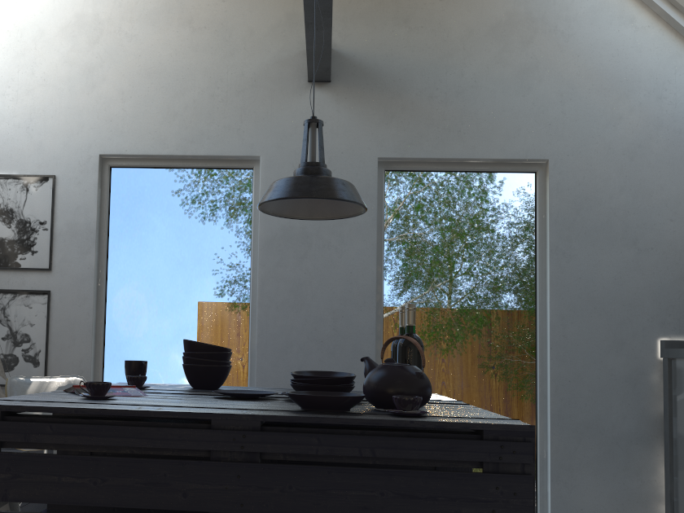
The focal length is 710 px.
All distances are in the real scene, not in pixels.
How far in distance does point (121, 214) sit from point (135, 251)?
24cm

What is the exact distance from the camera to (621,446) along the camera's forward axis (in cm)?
409

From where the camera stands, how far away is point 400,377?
210cm

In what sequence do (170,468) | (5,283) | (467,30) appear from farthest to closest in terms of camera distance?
(467,30), (5,283), (170,468)

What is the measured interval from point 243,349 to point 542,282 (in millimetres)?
1791

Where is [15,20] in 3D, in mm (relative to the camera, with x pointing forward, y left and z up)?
(4350, 2005, 1462)

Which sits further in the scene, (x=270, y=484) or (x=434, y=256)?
(x=434, y=256)

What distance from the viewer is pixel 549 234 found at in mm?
4247

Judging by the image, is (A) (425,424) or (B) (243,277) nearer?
(A) (425,424)

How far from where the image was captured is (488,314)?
425 cm

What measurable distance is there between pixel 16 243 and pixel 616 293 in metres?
3.52

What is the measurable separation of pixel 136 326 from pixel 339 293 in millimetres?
1249

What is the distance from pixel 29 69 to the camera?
4309mm

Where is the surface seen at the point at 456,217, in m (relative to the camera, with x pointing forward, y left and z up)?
(4.33, -0.67, 0.23)

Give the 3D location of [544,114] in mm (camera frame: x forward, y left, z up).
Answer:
(4345, -1172, 817)

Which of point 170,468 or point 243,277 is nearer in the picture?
point 170,468

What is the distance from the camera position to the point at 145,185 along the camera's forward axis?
4.32 meters

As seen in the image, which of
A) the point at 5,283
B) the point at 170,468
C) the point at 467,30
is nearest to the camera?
the point at 170,468

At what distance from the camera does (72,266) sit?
415 cm

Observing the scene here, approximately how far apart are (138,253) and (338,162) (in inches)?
52.3

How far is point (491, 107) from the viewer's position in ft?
14.2

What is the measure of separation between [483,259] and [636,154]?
1.05 m

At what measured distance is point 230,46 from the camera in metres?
4.36
